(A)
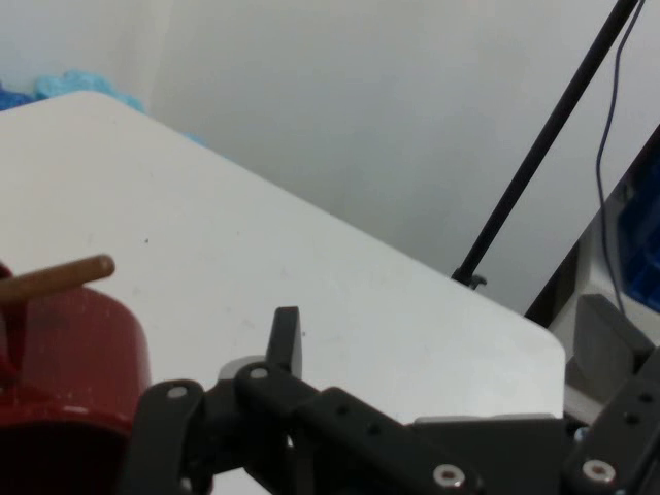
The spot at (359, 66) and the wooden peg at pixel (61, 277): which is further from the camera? the spot at (359, 66)
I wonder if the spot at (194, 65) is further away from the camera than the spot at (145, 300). yep
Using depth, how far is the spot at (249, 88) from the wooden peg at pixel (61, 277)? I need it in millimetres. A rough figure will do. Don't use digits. nine hundred twelve millimetres
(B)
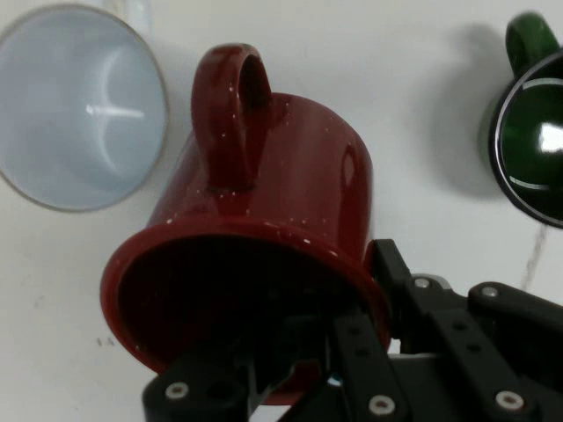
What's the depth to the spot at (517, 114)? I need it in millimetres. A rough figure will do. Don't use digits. three hundred five millimetres
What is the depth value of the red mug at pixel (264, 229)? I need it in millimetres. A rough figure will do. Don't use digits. one hundred thirty-six millimetres
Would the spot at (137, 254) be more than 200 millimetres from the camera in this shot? nope
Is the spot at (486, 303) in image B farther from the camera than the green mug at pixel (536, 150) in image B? nope
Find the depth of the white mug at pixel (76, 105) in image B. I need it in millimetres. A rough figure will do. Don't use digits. three hundred sixty-four millimetres
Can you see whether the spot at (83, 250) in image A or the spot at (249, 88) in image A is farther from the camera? the spot at (249, 88) in image A
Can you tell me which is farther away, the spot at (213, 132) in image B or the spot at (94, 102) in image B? the spot at (94, 102) in image B
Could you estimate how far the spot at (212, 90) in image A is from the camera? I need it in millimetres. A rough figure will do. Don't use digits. one thousand one hundred one millimetres
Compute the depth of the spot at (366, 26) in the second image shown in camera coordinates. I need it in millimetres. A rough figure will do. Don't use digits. three hundred twenty-nine millimetres
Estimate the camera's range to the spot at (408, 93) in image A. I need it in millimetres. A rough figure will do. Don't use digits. one thousand twenty-nine millimetres
